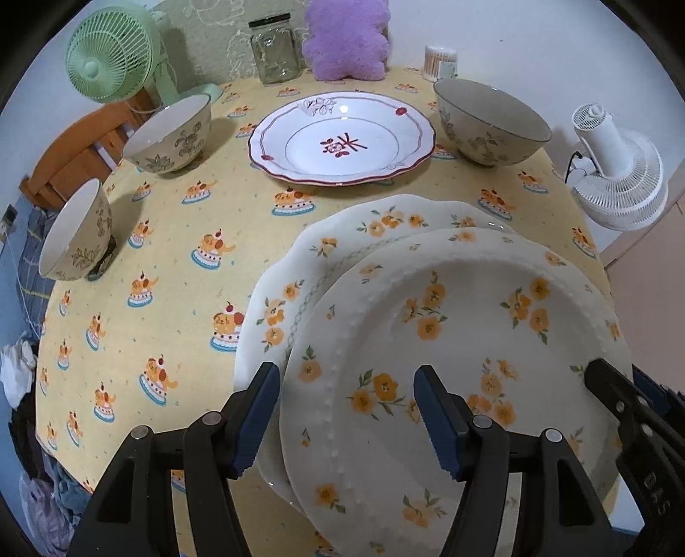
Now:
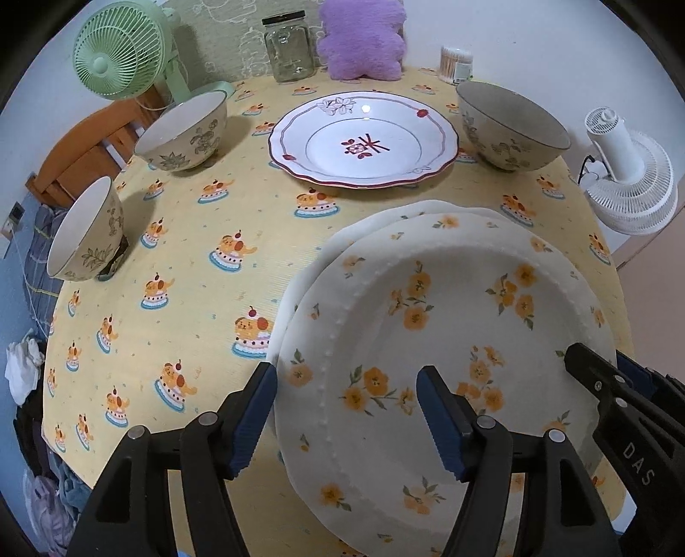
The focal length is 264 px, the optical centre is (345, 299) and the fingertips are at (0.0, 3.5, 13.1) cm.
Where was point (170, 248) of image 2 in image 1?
[155, 247]
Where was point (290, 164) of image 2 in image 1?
[268, 164]
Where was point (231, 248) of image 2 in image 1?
[211, 247]
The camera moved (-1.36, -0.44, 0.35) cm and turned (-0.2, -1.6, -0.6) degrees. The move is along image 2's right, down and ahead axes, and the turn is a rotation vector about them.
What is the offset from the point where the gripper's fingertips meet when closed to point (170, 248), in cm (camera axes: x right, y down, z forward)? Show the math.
Same point in image 1: (155, 247)
Lens distortion: too large to triangulate
Estimated depth ≈ 20.8 cm
Right of the camera ≈ -16.6 cm
Down from the camera ≈ -4.8 cm
From the fingertips = (right, down, depth) - fingertips = (-16.6, -4.8, 20.8) - (0.0, 3.5, 13.1) = (-16.6, -8.3, 7.7) cm
If I closed now, would that point be between the fingertips? no
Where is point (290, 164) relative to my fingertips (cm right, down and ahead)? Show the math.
Same point in image 1: (268, 164)
Lens distortion: too large to triangulate
Estimated depth ≈ 18.9 cm
Right of the camera ≈ -4.4 cm
Down from the camera ≈ -10.8 cm
From the fingertips = (right, down, depth) - fingertips = (-4.4, -10.8, 18.9) - (0.0, 3.5, 13.1) = (-4.4, -14.3, 5.8) cm
If I closed now, would that point be between the fingertips? no
